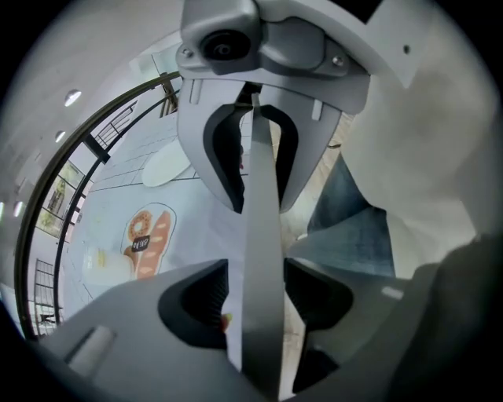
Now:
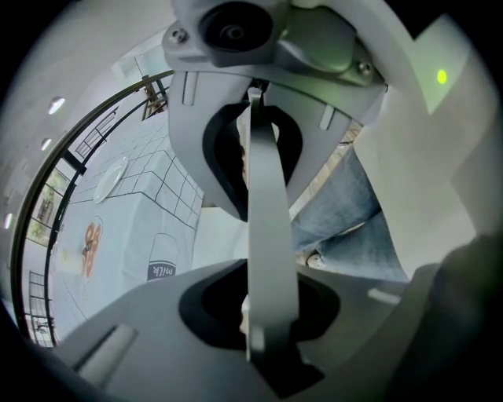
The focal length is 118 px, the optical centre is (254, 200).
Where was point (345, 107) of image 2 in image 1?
moved
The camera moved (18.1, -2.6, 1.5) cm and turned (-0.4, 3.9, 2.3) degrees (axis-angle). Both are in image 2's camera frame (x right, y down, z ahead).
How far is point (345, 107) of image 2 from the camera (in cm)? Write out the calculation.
Same point in image 1: it moved, so can't triangulate
Estimated depth ≈ 4.1 cm
